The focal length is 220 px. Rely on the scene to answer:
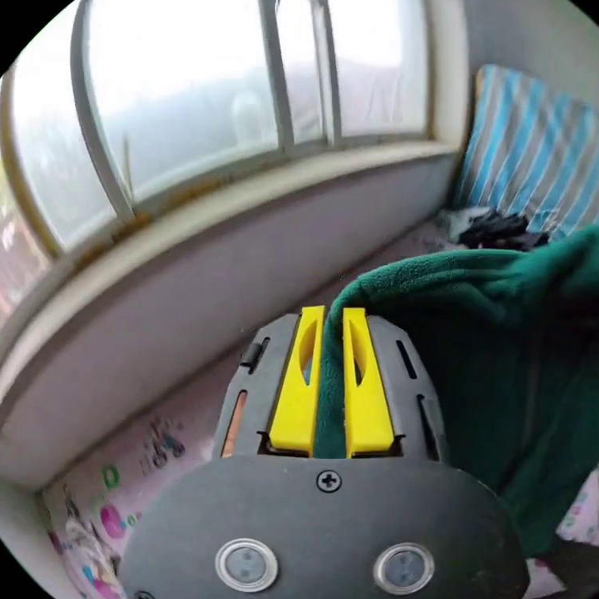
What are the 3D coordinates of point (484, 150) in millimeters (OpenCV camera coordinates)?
(1036, -899, 844)

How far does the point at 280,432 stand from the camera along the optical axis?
6.4cm

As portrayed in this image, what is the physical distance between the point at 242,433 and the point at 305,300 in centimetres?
83.6

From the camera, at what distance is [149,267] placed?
475mm

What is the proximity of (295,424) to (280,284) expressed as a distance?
0.744 metres

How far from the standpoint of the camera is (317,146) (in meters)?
0.785

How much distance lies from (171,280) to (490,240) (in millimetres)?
1281

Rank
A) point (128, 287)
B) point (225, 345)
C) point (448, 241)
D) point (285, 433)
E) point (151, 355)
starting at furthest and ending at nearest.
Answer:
point (448, 241) > point (225, 345) > point (151, 355) > point (128, 287) > point (285, 433)

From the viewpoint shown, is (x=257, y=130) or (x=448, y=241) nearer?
(x=257, y=130)

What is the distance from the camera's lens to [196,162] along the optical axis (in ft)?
2.032

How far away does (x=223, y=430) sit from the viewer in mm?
65

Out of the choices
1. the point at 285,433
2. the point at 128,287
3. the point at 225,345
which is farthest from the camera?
the point at 225,345

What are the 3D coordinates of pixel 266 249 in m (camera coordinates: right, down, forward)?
(-0.102, -0.154, 0.676)

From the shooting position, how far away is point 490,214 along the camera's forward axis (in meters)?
0.826

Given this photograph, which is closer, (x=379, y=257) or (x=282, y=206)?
(x=282, y=206)

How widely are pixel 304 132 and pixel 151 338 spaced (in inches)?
34.87

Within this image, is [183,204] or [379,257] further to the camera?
[379,257]

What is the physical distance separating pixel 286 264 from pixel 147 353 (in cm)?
53.5

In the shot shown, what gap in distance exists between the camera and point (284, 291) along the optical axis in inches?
32.84

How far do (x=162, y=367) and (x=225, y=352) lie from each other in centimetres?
23.9

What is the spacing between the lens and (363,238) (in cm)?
94.5

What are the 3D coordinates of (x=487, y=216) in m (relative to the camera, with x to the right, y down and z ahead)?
(0.924, -0.438, 0.826)

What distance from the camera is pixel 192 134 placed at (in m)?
0.561
